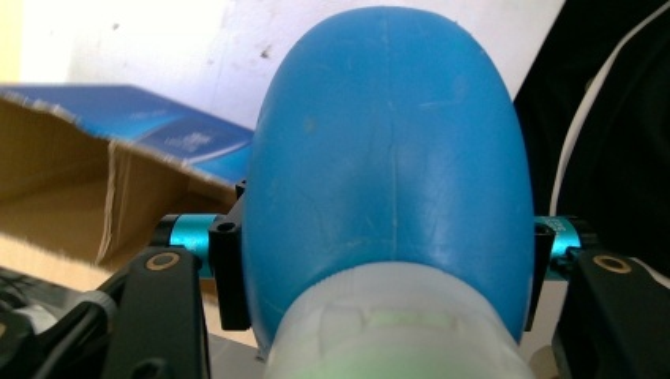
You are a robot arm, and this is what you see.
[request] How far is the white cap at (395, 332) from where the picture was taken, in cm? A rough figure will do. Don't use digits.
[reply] Five centimetres
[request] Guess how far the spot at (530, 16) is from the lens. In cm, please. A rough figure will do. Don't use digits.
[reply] Thirty-three centimetres
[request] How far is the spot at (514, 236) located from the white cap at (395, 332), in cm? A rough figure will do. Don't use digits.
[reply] Four centimetres
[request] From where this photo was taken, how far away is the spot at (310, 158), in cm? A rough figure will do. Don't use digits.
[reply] Seven centimetres
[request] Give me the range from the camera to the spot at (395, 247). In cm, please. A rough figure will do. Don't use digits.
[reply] Seven centimetres
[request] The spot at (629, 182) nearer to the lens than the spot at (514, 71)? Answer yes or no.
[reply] No
